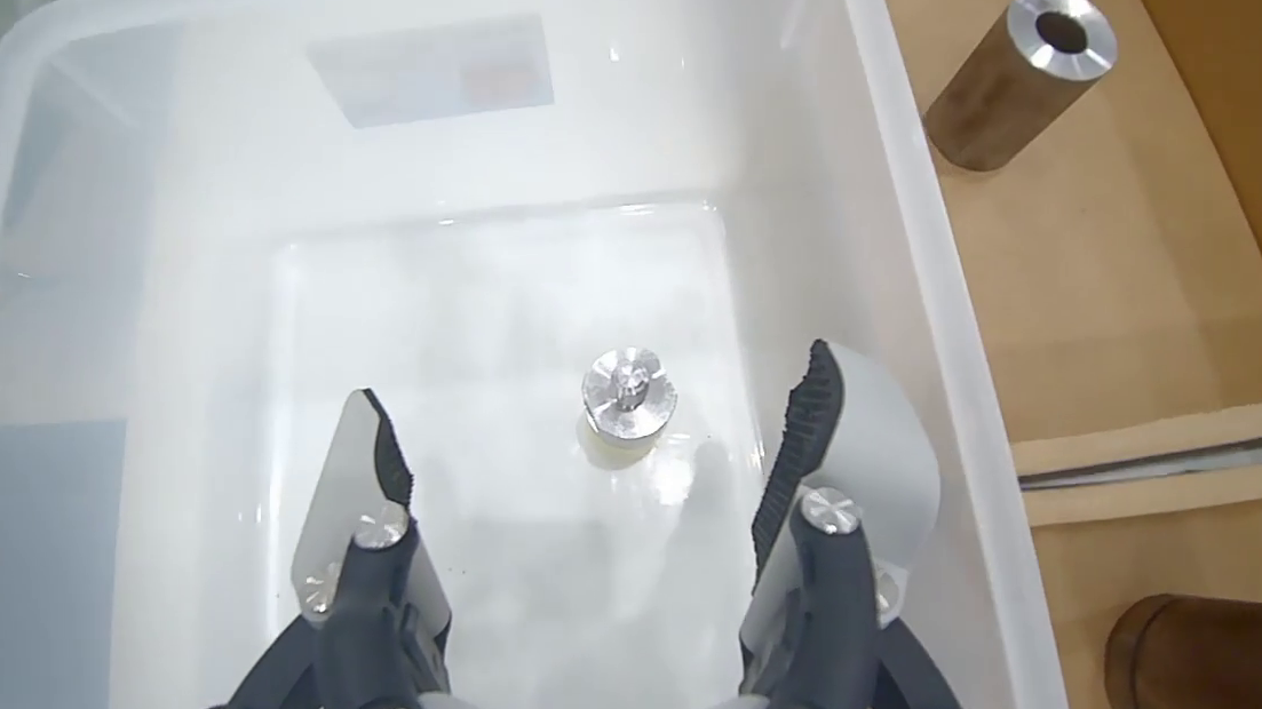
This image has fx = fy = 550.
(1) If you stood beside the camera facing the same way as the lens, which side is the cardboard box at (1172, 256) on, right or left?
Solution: right
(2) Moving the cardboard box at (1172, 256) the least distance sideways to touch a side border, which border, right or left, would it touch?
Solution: right
